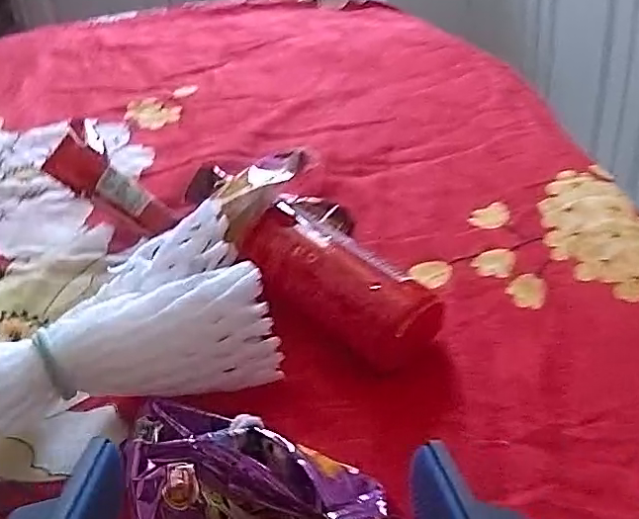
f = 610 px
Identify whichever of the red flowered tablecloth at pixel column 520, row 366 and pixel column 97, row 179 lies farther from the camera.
Of the red flowered tablecloth at pixel column 520, row 366 and pixel column 97, row 179, the one sitting further away is pixel column 97, row 179.
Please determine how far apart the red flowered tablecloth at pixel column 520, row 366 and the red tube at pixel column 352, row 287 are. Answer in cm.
Taking depth into account, the red flowered tablecloth at pixel column 520, row 366 and the red tube at pixel column 352, row 287 are 6.4cm apart.
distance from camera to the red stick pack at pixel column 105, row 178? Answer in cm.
The distance from the camera to the red stick pack at pixel column 105, row 178 is 24.8cm.
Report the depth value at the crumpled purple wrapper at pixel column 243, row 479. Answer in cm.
Measured from the camera, the crumpled purple wrapper at pixel column 243, row 479 is 14.8cm away.
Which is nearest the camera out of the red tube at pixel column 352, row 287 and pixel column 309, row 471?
Measured from the camera, the closer of the red tube at pixel column 352, row 287 and pixel column 309, row 471 is pixel column 309, row 471.
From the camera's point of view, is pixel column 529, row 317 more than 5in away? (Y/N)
Y.
